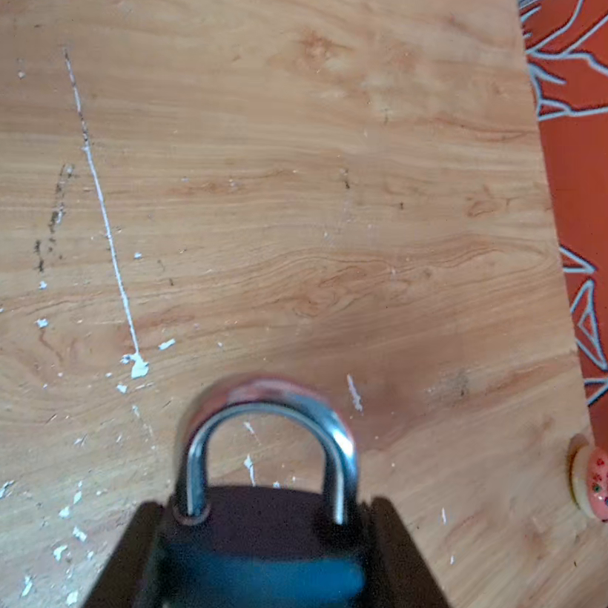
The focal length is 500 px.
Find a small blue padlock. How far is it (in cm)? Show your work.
Pixel: (265, 550)
Edges: (162, 537), (365, 537)
Size in the image = 365 - 162 = 203 px
Actual size ≈ 3.5 cm
Depth = focal length × actual size / size in the image = 500 × 3.5 / 203 = 8.6 cm
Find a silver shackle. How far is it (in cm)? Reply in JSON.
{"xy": [241, 396], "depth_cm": 8.3}
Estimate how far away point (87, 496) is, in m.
0.261
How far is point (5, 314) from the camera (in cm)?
25.1
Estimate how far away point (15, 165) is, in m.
0.264
